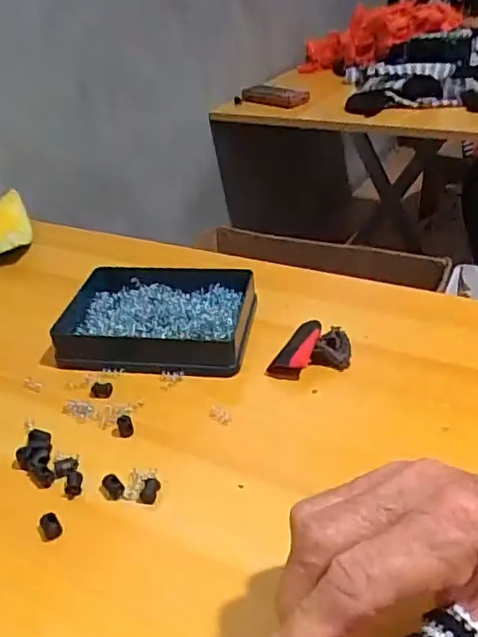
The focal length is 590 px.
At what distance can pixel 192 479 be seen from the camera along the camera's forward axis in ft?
1.185

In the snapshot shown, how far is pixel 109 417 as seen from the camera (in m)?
0.411

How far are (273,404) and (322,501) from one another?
0.589 feet

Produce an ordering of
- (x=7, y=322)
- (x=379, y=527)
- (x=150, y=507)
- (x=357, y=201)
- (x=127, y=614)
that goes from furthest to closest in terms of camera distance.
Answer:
1. (x=357, y=201)
2. (x=7, y=322)
3. (x=150, y=507)
4. (x=127, y=614)
5. (x=379, y=527)

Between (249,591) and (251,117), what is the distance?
0.912 meters

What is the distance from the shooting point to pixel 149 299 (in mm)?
512

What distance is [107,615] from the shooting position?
0.294m

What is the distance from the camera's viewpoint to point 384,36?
46.79 inches

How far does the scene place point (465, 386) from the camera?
420mm

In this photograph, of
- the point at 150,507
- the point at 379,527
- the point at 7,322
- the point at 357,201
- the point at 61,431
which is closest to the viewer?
the point at 379,527

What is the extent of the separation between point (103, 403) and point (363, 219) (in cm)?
129.8

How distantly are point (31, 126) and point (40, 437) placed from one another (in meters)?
0.844

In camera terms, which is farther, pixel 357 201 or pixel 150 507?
pixel 357 201

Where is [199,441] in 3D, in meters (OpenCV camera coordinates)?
(-0.026, 0.081, 0.388)

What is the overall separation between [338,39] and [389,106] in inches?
15.69

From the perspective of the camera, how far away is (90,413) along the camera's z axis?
1.371ft

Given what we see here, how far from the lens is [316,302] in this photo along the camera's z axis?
51.2 centimetres

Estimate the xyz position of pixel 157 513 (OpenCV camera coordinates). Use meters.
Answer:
(-0.047, 0.113, 0.343)

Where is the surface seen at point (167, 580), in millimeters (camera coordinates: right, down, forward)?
(-37, 137, 309)

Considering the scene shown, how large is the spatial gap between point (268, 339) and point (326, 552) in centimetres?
27.9

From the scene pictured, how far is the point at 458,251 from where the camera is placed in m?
1.364

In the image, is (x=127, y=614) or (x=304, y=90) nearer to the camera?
(x=127, y=614)

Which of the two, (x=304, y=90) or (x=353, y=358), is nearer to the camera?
(x=353, y=358)
